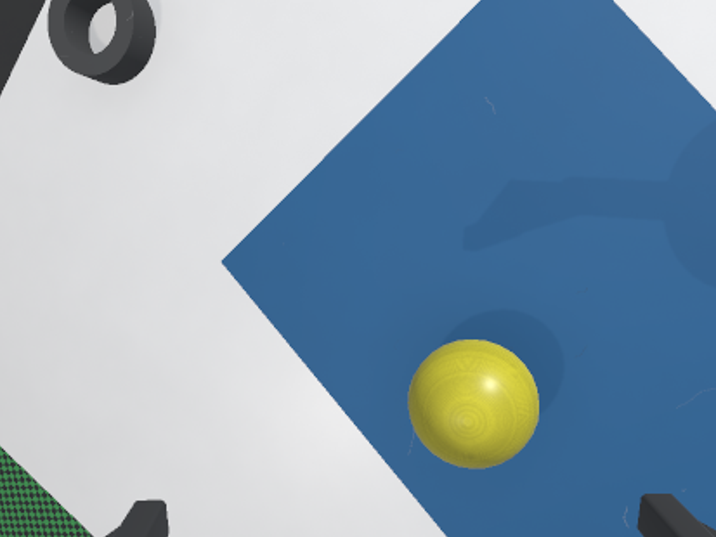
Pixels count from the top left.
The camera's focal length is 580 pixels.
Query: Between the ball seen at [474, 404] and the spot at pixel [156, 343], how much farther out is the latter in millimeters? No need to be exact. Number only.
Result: 99
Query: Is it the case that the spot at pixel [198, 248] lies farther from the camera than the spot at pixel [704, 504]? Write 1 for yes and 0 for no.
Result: 1
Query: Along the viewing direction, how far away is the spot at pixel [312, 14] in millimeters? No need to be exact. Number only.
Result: 295
